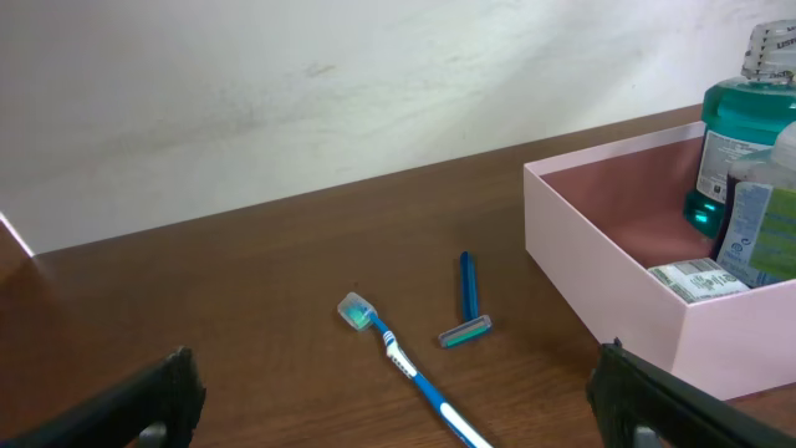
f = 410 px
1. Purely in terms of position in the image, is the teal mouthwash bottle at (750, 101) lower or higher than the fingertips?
Higher.
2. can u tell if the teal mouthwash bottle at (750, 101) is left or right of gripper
Right.
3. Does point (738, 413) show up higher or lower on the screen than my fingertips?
Lower.
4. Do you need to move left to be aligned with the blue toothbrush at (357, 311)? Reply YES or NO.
YES.
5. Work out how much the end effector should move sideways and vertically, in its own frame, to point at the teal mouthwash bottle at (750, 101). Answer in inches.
Right 10.2 inches, up 0.9 inches.
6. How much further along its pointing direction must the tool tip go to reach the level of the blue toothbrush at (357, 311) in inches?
Approximately 8.5 inches.
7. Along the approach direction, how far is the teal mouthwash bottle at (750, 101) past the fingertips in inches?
Approximately 9.3 inches.
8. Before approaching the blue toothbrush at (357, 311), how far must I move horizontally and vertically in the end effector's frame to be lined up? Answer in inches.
Left 1.4 inches, down 6.0 inches.
